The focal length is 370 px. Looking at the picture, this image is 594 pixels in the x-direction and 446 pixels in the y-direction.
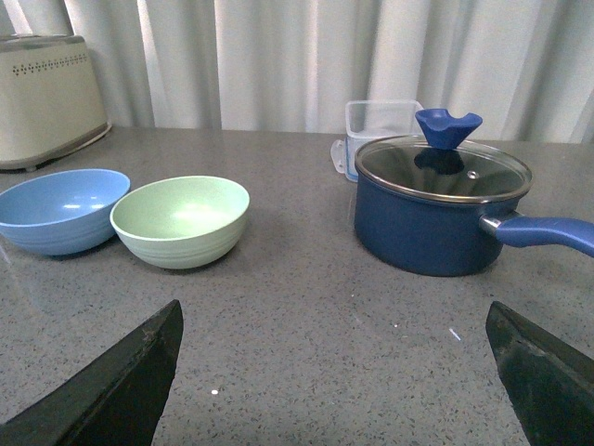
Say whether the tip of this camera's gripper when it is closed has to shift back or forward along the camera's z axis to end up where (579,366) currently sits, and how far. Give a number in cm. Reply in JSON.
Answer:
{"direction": "back", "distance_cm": 2.7}

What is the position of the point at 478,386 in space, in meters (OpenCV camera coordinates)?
(0.127, 0.111, 0.258)

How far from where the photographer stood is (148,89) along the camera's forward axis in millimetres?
787

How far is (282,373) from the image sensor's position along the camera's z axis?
26.7 cm

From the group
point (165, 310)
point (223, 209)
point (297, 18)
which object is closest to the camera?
point (165, 310)

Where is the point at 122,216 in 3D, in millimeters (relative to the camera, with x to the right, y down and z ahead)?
(-176, -11, 368)

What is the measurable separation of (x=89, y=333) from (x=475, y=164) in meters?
0.388

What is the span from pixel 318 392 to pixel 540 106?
2.506ft

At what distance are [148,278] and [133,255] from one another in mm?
48

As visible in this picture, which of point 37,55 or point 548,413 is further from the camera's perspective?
point 37,55

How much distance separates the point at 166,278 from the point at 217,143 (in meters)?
0.421

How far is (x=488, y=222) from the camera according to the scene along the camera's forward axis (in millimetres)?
315

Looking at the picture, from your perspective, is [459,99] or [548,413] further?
[459,99]

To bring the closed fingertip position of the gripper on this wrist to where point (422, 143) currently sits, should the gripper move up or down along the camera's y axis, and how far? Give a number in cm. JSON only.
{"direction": "up", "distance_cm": 11.7}

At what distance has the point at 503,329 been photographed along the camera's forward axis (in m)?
0.093

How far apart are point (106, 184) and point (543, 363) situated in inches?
18.84

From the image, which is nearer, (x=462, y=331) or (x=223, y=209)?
(x=462, y=331)

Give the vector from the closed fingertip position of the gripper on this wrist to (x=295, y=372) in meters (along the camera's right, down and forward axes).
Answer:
(-0.009, 0.083, 0.168)

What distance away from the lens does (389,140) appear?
433 mm

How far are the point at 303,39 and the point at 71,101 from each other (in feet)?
1.461

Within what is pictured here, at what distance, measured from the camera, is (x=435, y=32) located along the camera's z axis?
0.669 metres

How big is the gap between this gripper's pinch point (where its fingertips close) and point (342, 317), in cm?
22.5

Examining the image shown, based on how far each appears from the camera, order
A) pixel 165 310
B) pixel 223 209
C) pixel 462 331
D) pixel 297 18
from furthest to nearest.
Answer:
pixel 297 18, pixel 223 209, pixel 462 331, pixel 165 310

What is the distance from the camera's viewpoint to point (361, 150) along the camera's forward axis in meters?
0.407

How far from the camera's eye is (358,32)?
682 mm

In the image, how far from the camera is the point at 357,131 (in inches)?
29.73

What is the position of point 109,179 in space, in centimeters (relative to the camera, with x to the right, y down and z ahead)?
(-23.0, -5.8, 44.9)
